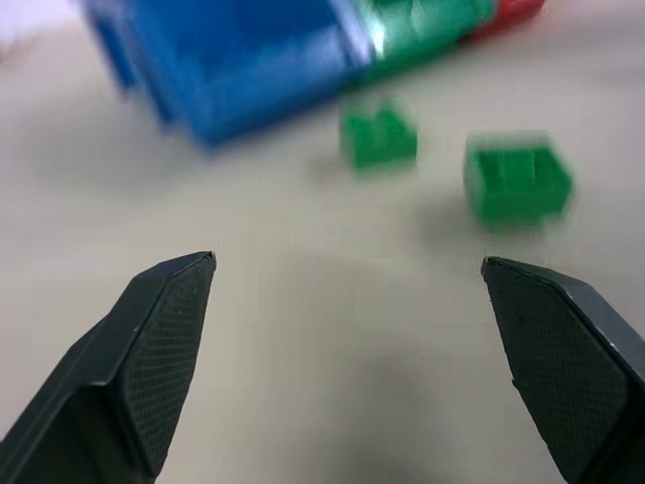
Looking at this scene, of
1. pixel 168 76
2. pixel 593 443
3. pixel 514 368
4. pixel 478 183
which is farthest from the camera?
pixel 168 76

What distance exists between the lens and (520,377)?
0.081 metres

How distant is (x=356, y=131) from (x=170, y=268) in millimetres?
140

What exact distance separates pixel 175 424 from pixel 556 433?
0.070 metres

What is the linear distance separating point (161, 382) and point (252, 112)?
17.0cm

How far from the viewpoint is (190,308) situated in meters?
0.084

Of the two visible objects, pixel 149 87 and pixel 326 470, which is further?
pixel 149 87

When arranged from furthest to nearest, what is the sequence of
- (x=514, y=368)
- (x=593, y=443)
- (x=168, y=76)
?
(x=168, y=76), (x=514, y=368), (x=593, y=443)

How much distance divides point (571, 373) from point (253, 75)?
0.653 ft

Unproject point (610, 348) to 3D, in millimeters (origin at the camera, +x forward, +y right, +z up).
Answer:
(60, 45, -16)

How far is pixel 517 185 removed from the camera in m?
0.149

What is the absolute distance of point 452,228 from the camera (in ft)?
0.520

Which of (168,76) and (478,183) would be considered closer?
(478,183)

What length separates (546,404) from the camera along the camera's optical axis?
73 mm

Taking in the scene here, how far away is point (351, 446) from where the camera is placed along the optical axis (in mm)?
93

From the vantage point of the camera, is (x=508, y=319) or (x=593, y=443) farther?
(x=508, y=319)

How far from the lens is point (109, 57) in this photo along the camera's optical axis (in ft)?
0.920

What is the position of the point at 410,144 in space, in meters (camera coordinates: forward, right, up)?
(0.194, 0.045, 0.048)

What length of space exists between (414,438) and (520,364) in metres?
0.029

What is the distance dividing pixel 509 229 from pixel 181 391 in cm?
13.1

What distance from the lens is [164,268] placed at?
0.080 m

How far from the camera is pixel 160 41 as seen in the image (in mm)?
199

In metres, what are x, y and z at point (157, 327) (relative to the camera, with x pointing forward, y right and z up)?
(0.067, -0.028, -0.014)
